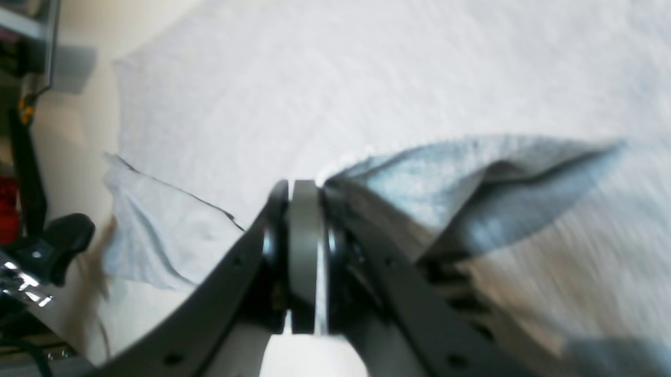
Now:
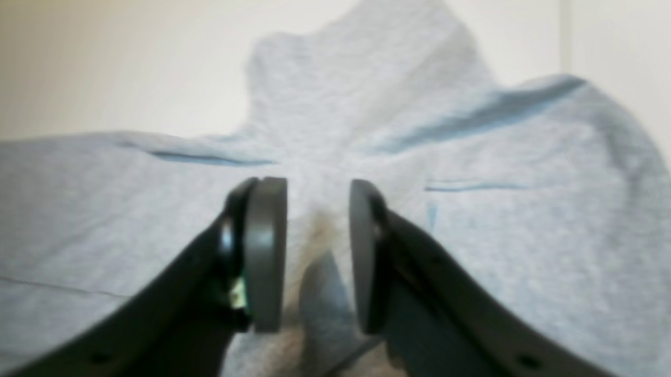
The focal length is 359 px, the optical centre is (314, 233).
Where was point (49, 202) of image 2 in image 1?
[195, 72]
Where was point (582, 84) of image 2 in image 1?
out of view
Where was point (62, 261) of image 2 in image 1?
[215, 115]
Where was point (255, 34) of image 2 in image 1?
out of view
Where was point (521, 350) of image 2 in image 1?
on the gripper
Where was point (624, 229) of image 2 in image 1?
out of view
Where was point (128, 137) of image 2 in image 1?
out of view
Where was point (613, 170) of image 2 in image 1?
out of view
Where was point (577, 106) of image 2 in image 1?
out of view
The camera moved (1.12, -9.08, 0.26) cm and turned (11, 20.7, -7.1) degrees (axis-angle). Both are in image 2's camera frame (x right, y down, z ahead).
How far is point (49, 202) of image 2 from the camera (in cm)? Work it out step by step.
Same point in image 1: (195, 72)
Lens distortion: small
Without the rotation = (195, 72) rotated by (-11, -20.7, 7.1) degrees = (62, 104)
Disparity in y = 104 - 202 = -98 px
Pixels from centre = 104 - 233 = -129 px
Depth = (focal length · move down - pixels from centre · move ahead) / disparity = (359 · (-9.08) - (-129) · 0.26) / (-98) = (-3259.72 - (-33.54)) / (-98) = -3226.18 / (-98) = 32.9 cm
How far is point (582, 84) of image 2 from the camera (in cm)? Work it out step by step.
Same point in image 1: out of view, so can't triangulate
Depth by eye ≈ 19.4 cm
